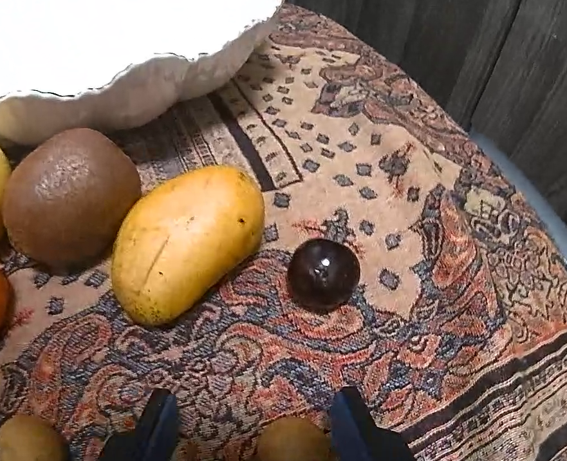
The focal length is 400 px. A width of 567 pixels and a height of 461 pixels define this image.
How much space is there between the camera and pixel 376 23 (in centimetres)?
44.1

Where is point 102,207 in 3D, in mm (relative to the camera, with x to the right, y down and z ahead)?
(-73, -11, 149)

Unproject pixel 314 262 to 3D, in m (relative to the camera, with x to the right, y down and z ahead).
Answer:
(0.012, 0.012, 0.155)

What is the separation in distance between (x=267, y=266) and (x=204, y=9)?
0.829ft

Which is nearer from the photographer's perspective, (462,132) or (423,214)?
(423,214)

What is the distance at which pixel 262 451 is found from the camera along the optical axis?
11.2 cm

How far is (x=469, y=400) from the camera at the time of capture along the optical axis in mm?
131

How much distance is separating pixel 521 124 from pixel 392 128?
0.186 m

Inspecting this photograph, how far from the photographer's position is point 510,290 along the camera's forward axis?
0.181 meters

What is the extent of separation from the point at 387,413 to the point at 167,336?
0.297ft

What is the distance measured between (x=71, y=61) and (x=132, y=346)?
0.259 meters

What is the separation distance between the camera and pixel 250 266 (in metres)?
0.172

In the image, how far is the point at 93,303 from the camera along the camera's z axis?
151 millimetres

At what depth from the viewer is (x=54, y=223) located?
0.140m

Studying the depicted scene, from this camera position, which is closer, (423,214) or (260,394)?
(260,394)

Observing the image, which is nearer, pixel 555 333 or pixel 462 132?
pixel 555 333

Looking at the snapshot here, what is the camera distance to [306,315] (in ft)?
0.524

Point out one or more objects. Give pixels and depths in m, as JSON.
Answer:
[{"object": "yellow mango", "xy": [187, 243], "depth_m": 0.142}, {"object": "patterned woven cloth", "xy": [441, 210], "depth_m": 0.184}, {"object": "twin tan fruit", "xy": [31, 452], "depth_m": 0.092}, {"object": "scalloped white bowl", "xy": [68, 107], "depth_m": 0.157}, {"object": "small tan round fruit", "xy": [292, 449], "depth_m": 0.109}]
